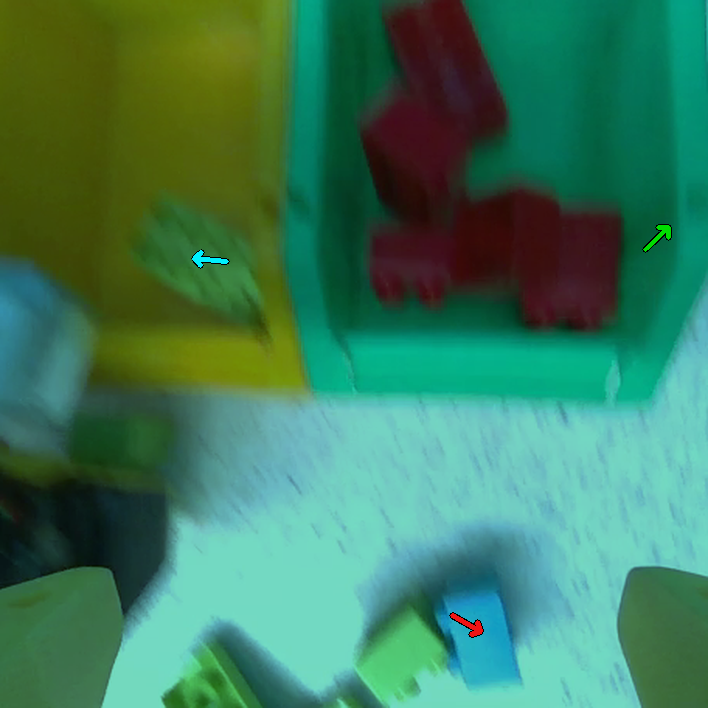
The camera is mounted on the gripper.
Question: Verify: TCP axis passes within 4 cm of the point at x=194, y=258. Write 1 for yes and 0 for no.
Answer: 0

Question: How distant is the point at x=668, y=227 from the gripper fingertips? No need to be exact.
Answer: Approx. 14 cm.

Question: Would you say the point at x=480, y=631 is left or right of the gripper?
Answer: Right.

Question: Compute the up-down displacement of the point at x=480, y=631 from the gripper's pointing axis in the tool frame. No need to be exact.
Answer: Down 10 cm.

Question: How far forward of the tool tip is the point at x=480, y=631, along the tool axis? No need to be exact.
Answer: Approx. 8 cm.

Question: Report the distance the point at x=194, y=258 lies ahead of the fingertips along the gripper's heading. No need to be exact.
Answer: Approx. 18 cm.

